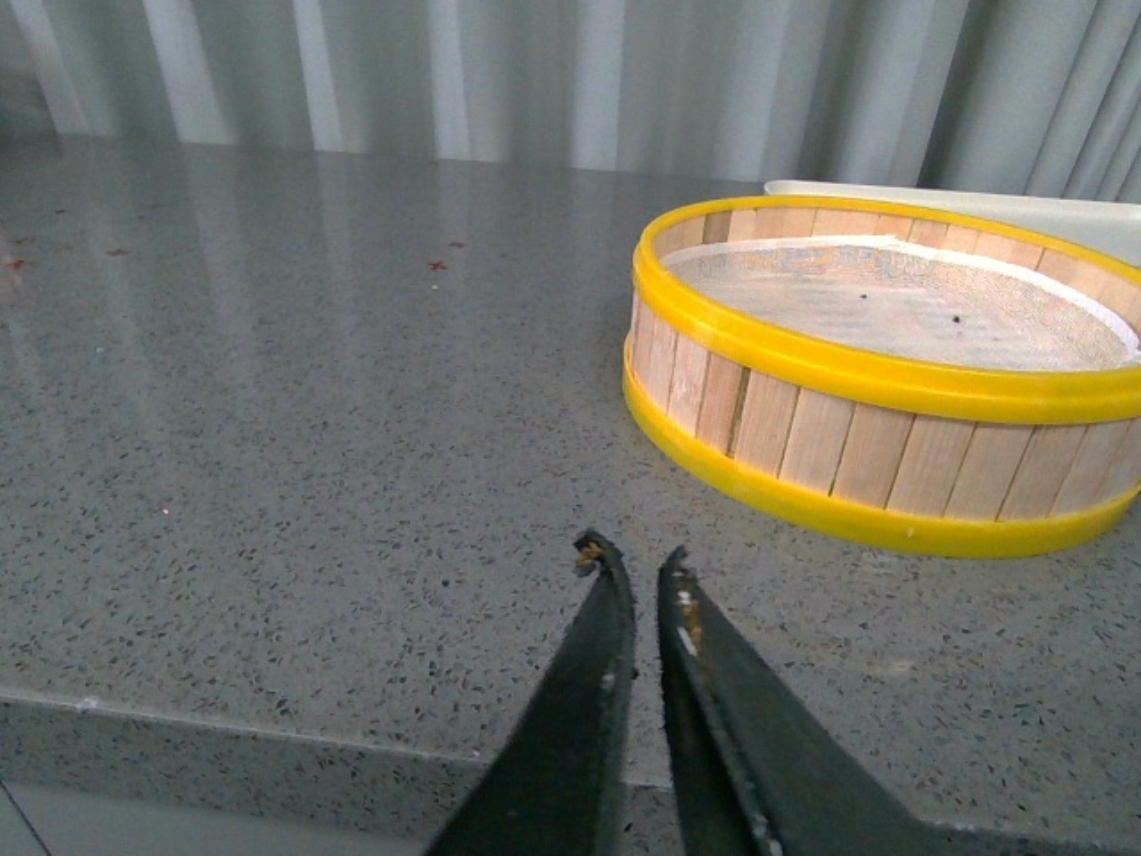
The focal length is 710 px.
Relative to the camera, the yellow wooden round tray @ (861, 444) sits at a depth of 22.2 cm.
